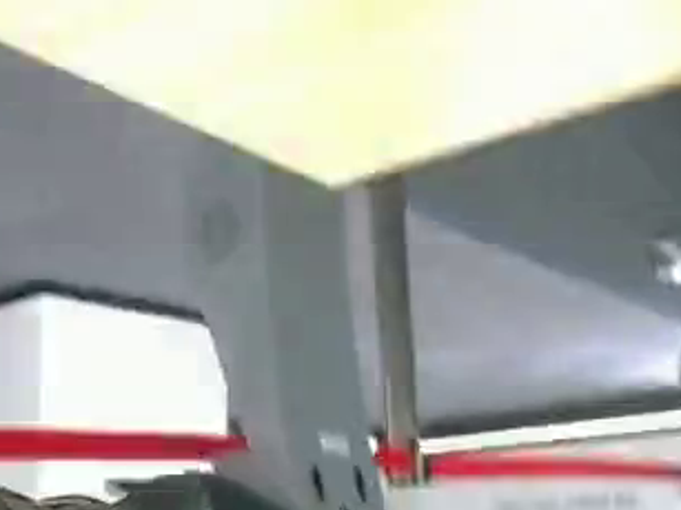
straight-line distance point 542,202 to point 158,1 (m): 2.66
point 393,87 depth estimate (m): 0.56
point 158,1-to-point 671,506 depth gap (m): 6.55
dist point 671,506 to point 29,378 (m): 5.24
